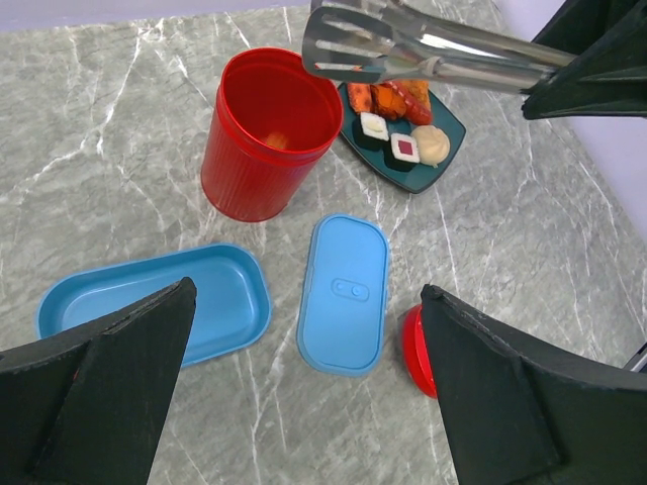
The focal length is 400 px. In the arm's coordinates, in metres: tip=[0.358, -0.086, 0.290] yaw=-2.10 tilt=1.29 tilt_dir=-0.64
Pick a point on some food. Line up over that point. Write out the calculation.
Food: pixel (435, 146)
Spot straight below the gripper: (217, 360)
Gap right in the picture ≈ 0.251 m
Gap up in the picture ≈ 0.286 m
Picture right, in the arm's axes = (cos(yaw), sin(yaw)) = (cos(-2.10), sin(-2.10)) = (-0.505, -0.863)
Picture up, in the arm's axes = (-sin(yaw), cos(yaw)) = (0.863, -0.505)
Move = gap right × picture right + gap up × picture up = 0.251 × (-0.505, -0.863) + 0.286 × (0.863, -0.505) = (0.120, -0.361) m
Goal = tip + move = (0.358, -0.086) + (0.120, -0.361) = (0.478, -0.447) m
Distance to move = √(0.120² + (-0.361)²) = 0.380 m
Lined up before moving (within 0.02 m)? 0.380 ≥ 0.02, so no
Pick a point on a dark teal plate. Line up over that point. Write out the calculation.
Dark teal plate: pixel (417, 181)
Spot straight below the gripper: (217, 360)
Gap right in the picture ≈ 0.233 m
Gap up in the picture ≈ 0.241 m
Picture right, in the arm's axes = (cos(yaw), sin(yaw)) = (cos(-2.10), sin(-2.10)) = (-0.505, -0.863)
Picture up, in the arm's axes = (-sin(yaw), cos(yaw)) = (0.863, -0.505)
Move = gap right × picture right + gap up × picture up = 0.233 × (-0.505, -0.863) + 0.241 × (0.863, -0.505) = (0.090, -0.323) m
Goal = tip + move = (0.358, -0.086) + (0.090, -0.323) = (0.448, -0.409) m
Distance to move = √(0.090² + (-0.323)²) = 0.335 m
Lined up before moving (within 0.02 m)? 0.335 ≥ 0.02, so no
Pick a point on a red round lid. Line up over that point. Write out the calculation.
Red round lid: pixel (414, 349)
Spot straight below the gripper: (217, 360)
Gap right in the picture ≈ 0.190 m
Gap up in the picture ≈ 0.014 m
Picture right, in the arm's axes = (cos(yaw), sin(yaw)) = (cos(-2.10), sin(-2.10)) = (-0.505, -0.863)
Picture up, in the arm's axes = (-sin(yaw), cos(yaw)) = (0.863, -0.505)
Move = gap right × picture right + gap up × picture up = 0.190 × (-0.505, -0.863) + 0.014 × (0.863, -0.505) = (-0.084, -0.171) m
Goal = tip + move = (0.358, -0.086) + (-0.084, -0.171) = (0.274, -0.257) m
Distance to move = √((-0.084)² + (-0.171)²) = 0.191 m
Lined up before moving (within 0.02 m)? 0.191 ≥ 0.02, so no
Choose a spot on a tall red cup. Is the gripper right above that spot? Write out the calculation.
Tall red cup: pixel (277, 120)
Spot straight below the gripper: (217, 360)
Gap right in the picture ≈ 0.025 m
Gap up in the picture ≈ 0.229 m
Picture right, in the arm's axes = (cos(yaw), sin(yaw)) = (cos(-2.10), sin(-2.10)) = (-0.505, -0.863)
Picture up, in the arm's axes = (-sin(yaw), cos(yaw)) = (0.863, -0.505)
Move = gap right × picture right + gap up × picture up = 0.025 × (-0.505, -0.863) + 0.229 × (0.863, -0.505) = (0.185, -0.137) m
Goal = tip + move = (0.358, -0.086) + (0.185, -0.137) = (0.543, -0.223) m
Distance to move = √(0.185² + (-0.137)²) = 0.230 m
Lined up (within 0.02 m)? 0.230 ≥ 0.02, so no
